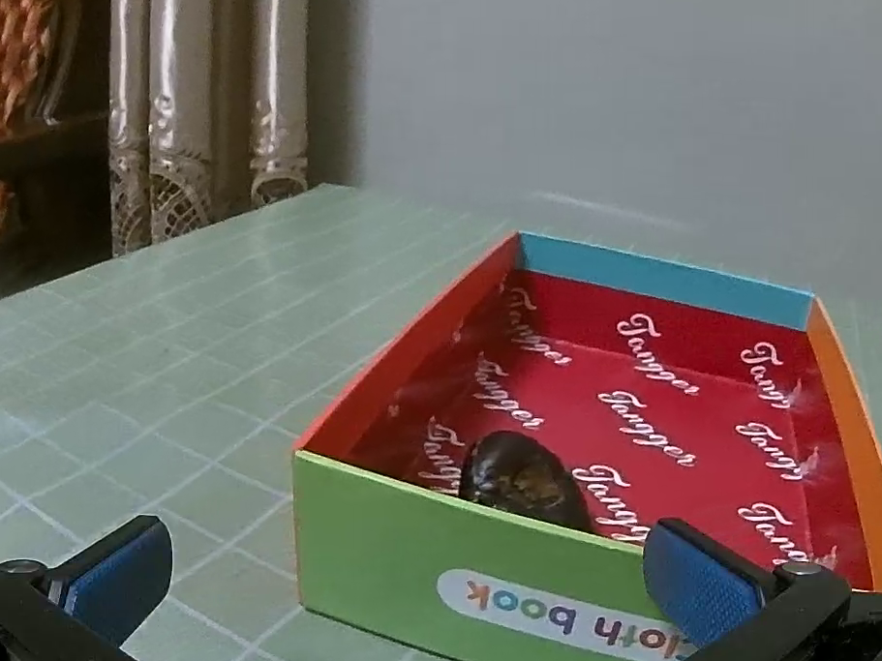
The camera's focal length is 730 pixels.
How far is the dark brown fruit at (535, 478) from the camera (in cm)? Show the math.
Real span ≈ 4.0 cm
Opposite edges: (464, 459), (580, 490)
Apparent span = sqrt((580 - 464)^2 + (490 - 459)^2) = 120 px
Distance = focal length * real span / apparent span = 730 * 4.0 / 120 = 24.3 cm
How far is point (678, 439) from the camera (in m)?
0.304
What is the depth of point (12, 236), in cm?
73.9
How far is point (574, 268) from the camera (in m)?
0.372
